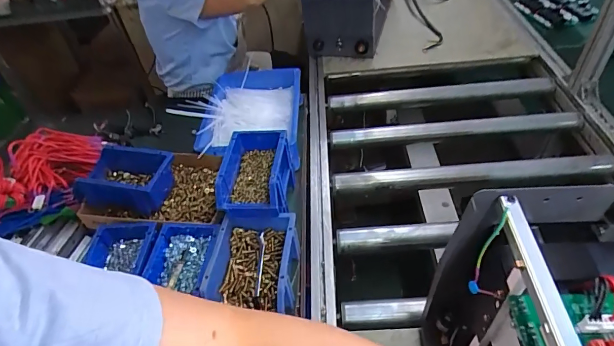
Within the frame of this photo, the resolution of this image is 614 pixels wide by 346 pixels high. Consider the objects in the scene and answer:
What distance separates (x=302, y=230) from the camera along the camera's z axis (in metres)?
0.76

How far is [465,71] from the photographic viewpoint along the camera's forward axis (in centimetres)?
112.1

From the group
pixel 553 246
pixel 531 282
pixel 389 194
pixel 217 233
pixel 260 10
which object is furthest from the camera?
pixel 389 194

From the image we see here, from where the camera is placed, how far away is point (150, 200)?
678 millimetres

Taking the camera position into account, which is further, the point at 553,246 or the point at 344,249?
the point at 344,249

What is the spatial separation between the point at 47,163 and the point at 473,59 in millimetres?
1071

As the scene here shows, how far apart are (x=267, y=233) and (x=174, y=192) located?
8.63 inches

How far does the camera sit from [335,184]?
2.731 feet

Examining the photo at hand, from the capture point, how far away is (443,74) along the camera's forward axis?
112.7 centimetres

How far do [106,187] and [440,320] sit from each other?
1.892 feet

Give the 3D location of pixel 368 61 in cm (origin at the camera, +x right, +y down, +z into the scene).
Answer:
(17.6, -31.6, 110.4)

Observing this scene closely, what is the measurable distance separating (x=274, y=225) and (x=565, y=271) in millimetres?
409

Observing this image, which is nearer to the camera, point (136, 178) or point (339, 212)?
point (136, 178)

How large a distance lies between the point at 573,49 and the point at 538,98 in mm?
185

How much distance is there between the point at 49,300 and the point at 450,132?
888 millimetres

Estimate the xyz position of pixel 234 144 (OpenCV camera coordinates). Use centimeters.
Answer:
(-13.3, -5.2, 71.5)

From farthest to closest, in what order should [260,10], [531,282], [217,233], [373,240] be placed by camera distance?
1. [260,10]
2. [373,240]
3. [217,233]
4. [531,282]

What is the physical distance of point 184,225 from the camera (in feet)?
2.17

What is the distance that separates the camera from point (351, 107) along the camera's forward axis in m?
1.04

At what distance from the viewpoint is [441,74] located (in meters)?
1.13

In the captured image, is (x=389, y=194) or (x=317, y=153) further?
(x=389, y=194)

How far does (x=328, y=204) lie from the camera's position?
0.76 metres

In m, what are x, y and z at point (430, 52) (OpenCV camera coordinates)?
(0.360, -0.351, 1.131)
